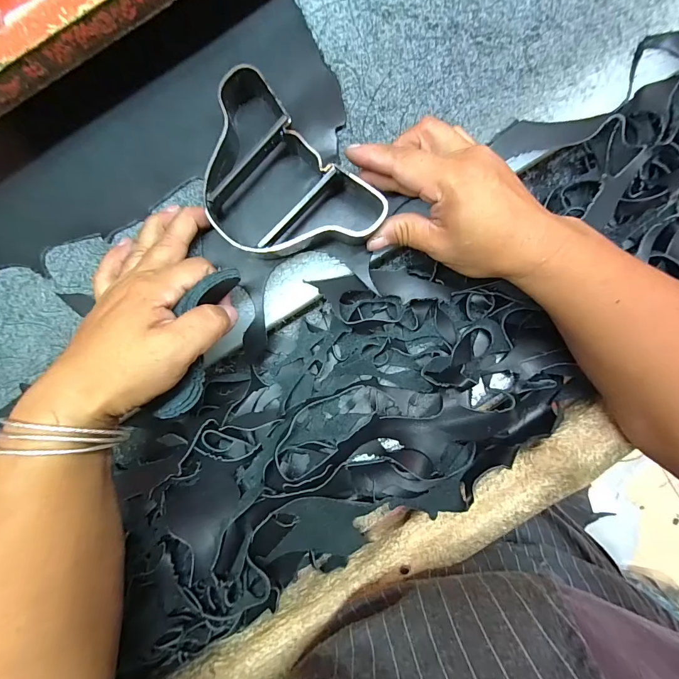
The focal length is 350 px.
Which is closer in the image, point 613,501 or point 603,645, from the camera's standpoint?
point 603,645

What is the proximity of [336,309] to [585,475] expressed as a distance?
220 mm

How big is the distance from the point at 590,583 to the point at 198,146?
17.65 inches

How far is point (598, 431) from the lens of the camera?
26.5 centimetres

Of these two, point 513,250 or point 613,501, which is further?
point 613,501

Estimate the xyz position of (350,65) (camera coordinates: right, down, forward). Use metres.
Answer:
(0.009, -0.209, 0.264)

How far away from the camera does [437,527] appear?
27.2 cm

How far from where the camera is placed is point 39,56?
0.662ft

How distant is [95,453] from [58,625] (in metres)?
0.081

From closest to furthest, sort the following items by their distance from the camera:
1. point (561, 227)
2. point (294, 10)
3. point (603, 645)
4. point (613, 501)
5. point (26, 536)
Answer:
point (603, 645) → point (26, 536) → point (561, 227) → point (294, 10) → point (613, 501)

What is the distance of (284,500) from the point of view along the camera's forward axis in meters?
0.272

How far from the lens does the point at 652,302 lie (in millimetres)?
205

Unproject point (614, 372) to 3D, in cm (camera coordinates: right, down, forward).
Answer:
(17.4, 2.1, 22.4)

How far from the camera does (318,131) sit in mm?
264

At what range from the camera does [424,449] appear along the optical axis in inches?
10.93

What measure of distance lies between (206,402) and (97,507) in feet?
0.367

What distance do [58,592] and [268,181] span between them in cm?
28.0

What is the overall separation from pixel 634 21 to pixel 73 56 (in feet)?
1.296

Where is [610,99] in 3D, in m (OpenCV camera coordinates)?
(0.206, -0.183, 0.264)

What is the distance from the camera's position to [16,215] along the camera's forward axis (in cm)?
26.9

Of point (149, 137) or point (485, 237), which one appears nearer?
point (485, 237)

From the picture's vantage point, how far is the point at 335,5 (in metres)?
0.261

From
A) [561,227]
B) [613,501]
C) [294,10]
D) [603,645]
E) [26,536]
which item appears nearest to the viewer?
[603,645]
